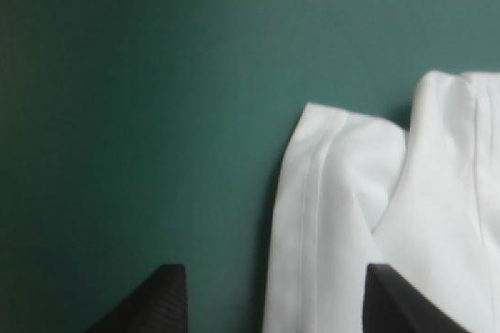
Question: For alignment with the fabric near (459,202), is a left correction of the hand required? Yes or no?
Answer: No

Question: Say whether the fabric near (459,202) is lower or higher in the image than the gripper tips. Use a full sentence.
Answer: In the image, the fabric near (459,202) appears higher than the gripper tips.

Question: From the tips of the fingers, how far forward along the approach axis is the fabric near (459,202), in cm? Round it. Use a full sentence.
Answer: Measured along the approach axis, the fingertips are short of the fabric near (459,202) by 11 cm.

